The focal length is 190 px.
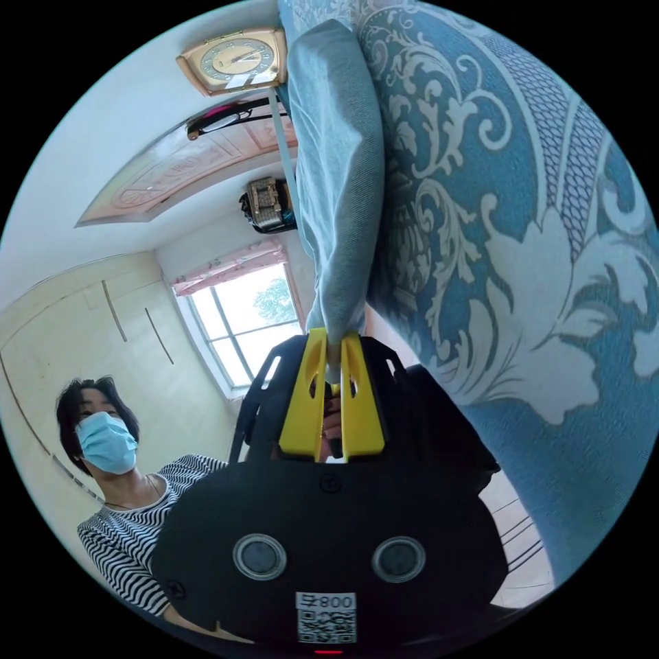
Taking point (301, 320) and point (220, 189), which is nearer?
point (220, 189)

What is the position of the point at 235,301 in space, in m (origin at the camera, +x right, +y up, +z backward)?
(-2.274, 0.792, -4.174)

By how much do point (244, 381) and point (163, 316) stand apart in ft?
9.738

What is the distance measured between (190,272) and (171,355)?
1.913m

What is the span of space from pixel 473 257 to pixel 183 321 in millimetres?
5411

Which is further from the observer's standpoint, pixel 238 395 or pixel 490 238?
pixel 238 395

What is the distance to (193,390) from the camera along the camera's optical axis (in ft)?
13.007

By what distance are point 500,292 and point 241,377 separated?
20.091 feet

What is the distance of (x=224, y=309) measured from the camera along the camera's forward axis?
4262 millimetres

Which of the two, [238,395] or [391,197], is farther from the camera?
[238,395]

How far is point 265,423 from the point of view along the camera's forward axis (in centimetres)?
6.5

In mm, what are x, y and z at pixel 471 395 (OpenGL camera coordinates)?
(106, -46, -120)

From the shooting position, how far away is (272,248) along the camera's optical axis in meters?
3.500

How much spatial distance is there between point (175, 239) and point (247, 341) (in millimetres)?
3057

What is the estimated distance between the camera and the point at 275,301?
424.1 centimetres

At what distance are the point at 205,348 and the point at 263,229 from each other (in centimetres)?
366.7

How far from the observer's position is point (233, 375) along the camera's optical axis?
17.426 feet

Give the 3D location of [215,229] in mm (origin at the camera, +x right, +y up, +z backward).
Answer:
(-2379, 2137, -3177)

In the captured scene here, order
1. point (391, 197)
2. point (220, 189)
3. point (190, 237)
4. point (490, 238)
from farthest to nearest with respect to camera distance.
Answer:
point (190, 237), point (220, 189), point (391, 197), point (490, 238)

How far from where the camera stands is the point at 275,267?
3.848m

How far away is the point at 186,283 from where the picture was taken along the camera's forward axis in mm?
3546

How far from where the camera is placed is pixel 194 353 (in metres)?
4.274

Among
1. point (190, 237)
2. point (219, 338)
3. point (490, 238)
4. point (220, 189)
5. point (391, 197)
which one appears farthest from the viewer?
point (219, 338)
